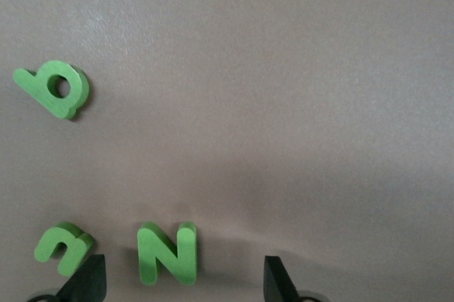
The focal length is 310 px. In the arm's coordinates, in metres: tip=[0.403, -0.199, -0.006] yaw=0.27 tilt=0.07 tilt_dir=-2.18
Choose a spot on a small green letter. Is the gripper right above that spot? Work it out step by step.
Small green letter: pixel (156, 247)
Where the gripper would land: (184, 276)
Offset right in the picture: about -0.014 m
Offset up in the picture: about 0.018 m
Picture right, in the arm's axes = (cos(yaw), sin(yaw)) = (cos(0.27), sin(0.27)) = (0.964, 0.267)
Picture up, in the arm's axes = (-sin(yaw), cos(yaw)) = (-0.267, 0.964)
Move = offset right * picture right + offset up * picture up = -0.014 * (0.964, 0.267) + 0.018 * (-0.267, 0.964) = (-0.018, 0.014) m
Target = tip + move = (0.403, -0.199) + (-0.018, 0.014) = (0.385, -0.185) m
Distance to move = sqrt((-0.018)^2 + 0.014^2) = 0.023 m
Lined up (within 0.02 m)? 0.023 >= 0.02, so no
